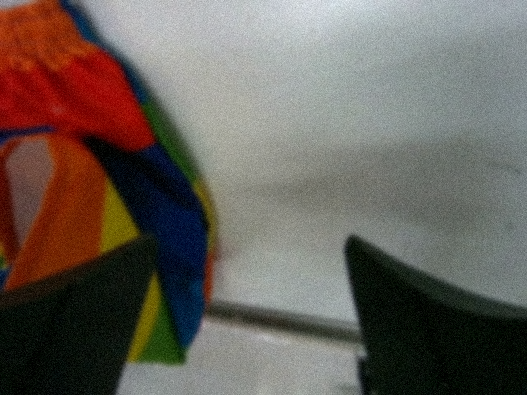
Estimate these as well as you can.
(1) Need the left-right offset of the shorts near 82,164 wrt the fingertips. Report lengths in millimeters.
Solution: left: 107 mm
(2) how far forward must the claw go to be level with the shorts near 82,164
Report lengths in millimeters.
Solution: approx. 60 mm
